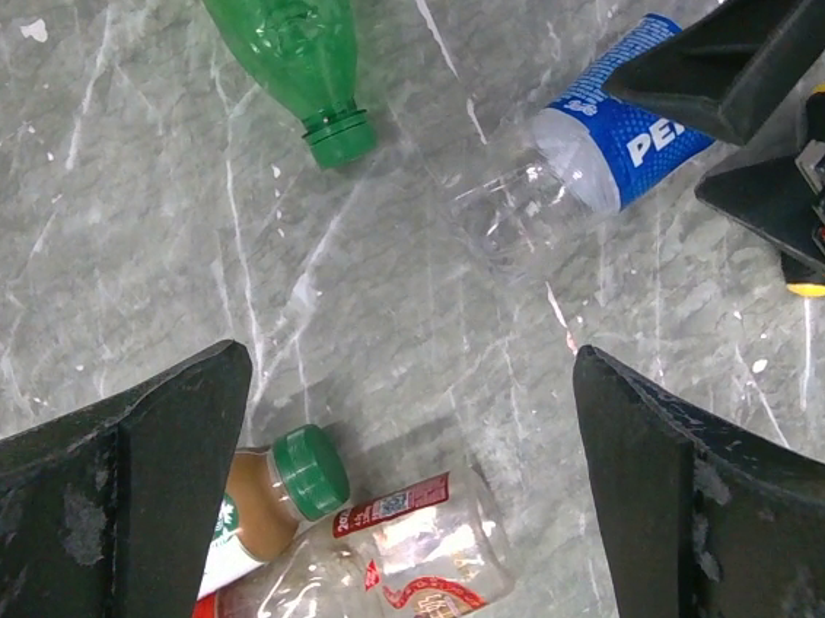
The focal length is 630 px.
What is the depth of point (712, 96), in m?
0.206
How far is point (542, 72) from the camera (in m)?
0.314
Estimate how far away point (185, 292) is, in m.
0.310
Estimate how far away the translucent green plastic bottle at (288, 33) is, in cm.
27.4
